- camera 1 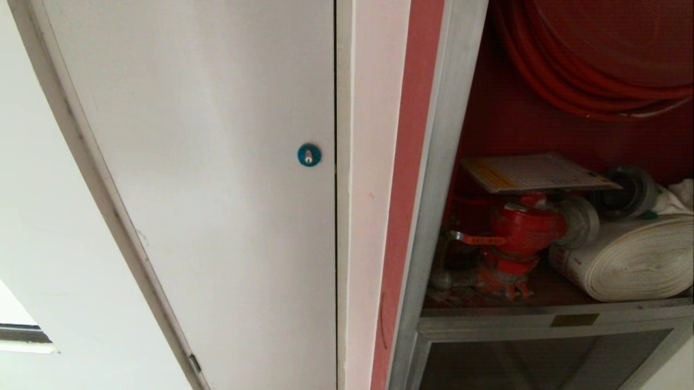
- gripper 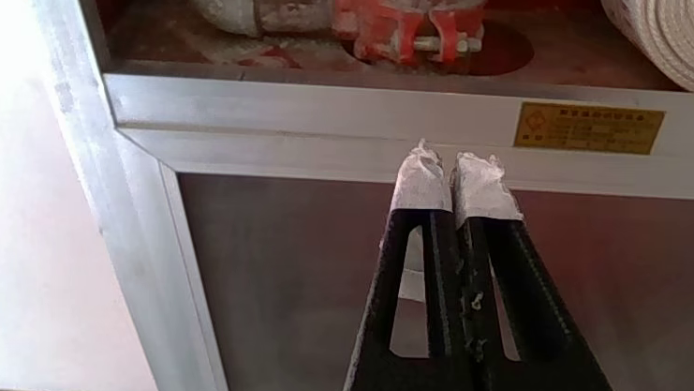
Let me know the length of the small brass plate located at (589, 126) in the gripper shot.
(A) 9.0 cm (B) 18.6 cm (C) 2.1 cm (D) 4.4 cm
A
